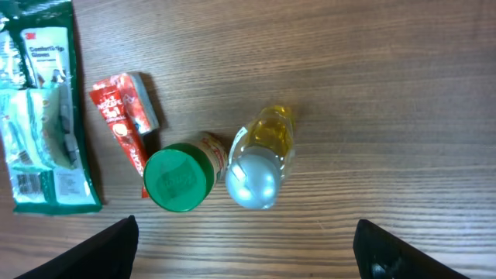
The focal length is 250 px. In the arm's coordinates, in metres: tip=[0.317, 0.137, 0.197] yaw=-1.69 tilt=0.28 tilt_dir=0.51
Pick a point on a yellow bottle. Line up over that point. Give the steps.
Yellow bottle: at (262, 151)
Where the gripper would land: (258, 187)
Offset right in the picture ≈ 0.000 m
Offset up in the picture ≈ 0.017 m
Picture right, in the arm's axes = (cos(yaw), sin(yaw)) = (cos(-1.69), sin(-1.69)) = (-0.119, -0.993)
Picture up, in the arm's axes = (-sin(yaw), cos(yaw)) = (0.993, -0.119)
Move = offset right × picture right + offset up × picture up = 0.000 × (-0.119, -0.993) + 0.017 × (0.993, -0.119) = (0.017, -0.002) m
New position = tip + move = (0.317, 0.137) + (0.017, -0.002) = (0.334, 0.135) m
Distance to move = √(0.017² + (-0.002)²) = 0.017 m
Lined up already (within 0.02 m)? 0.017 < 0.02, so yes
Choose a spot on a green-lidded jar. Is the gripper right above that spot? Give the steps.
Green-lidded jar: at (184, 169)
Where the gripper would land: (258, 187)
Offset right in the picture ≈ -0.080 m
Offset up in the picture ≈ -0.023 m (measured in the arm's xy plane; from this camera angle, the point appears above the landing spot)
Picture right, in the arm's axes = (cos(yaw), sin(yaw)) = (cos(-1.69), sin(-1.69)) = (-0.119, -0.993)
Picture up, in the arm's axes = (-sin(yaw), cos(yaw)) = (0.993, -0.119)
Move = offset right × picture right + offset up × picture up = -0.080 × (-0.119, -0.993) + (-0.023) × (0.993, -0.119) = (-0.013, 0.082) m
New position = tip + move = (0.317, 0.137) + (-0.013, 0.082) = (0.304, 0.219) m
Distance to move = √((-0.013)² + 0.082²) = 0.083 m
Lined up (within 0.02 m)? 0.083 ≥ 0.02, so no
